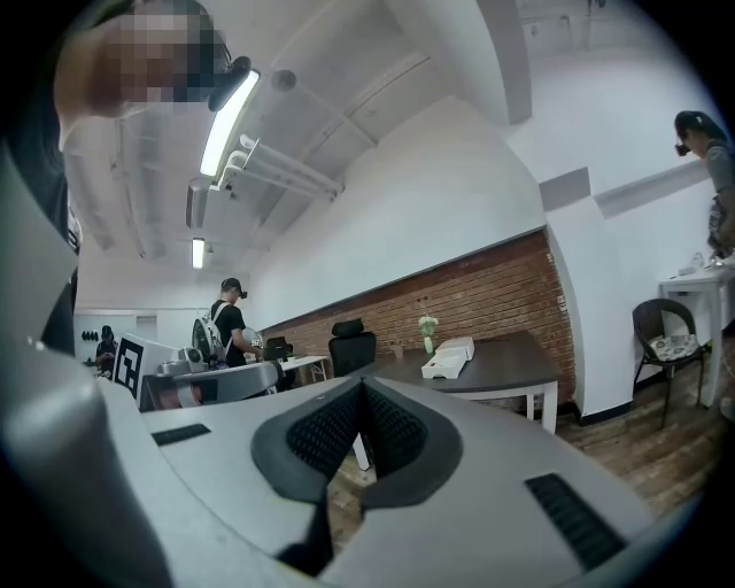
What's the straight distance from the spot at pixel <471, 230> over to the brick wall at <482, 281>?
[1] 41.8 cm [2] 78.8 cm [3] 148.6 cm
1
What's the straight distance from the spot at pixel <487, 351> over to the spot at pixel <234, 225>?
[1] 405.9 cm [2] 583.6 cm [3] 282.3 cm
1
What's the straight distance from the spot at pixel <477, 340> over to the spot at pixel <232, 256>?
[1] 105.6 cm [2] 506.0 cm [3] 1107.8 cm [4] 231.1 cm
2
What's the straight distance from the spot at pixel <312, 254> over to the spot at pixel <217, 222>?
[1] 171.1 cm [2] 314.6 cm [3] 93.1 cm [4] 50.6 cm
1
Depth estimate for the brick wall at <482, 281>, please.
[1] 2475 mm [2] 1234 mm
2
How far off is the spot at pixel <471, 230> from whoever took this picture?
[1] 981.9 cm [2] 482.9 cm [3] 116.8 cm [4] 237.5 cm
3
